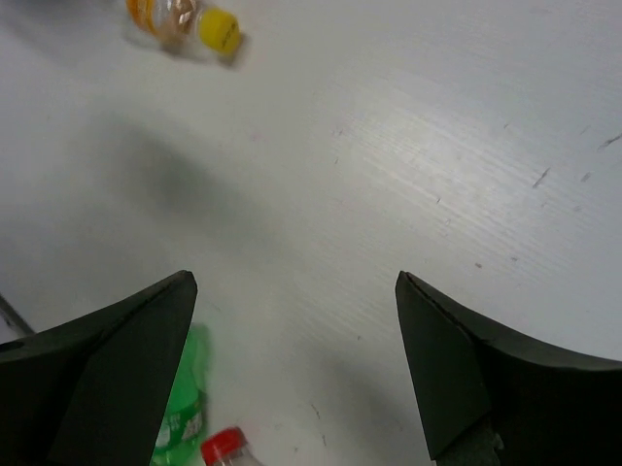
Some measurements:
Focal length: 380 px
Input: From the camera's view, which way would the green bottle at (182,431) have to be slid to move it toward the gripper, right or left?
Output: Right
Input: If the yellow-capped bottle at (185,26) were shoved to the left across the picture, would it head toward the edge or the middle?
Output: The edge
